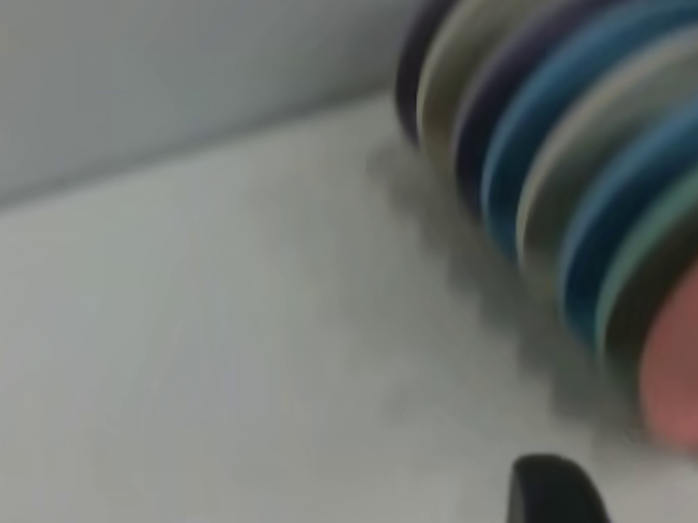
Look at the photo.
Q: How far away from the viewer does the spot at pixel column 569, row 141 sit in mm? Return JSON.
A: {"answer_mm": 585}
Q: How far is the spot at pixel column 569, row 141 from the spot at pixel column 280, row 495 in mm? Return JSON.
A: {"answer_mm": 238}
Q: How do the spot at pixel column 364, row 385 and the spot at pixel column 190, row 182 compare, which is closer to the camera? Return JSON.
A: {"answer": "spot at pixel column 364, row 385"}
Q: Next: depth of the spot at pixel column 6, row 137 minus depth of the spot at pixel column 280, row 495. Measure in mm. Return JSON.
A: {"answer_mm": 91}
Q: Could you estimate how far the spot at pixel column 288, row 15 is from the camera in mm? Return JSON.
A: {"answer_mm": 738}
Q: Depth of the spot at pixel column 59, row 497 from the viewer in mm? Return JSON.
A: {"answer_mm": 593}
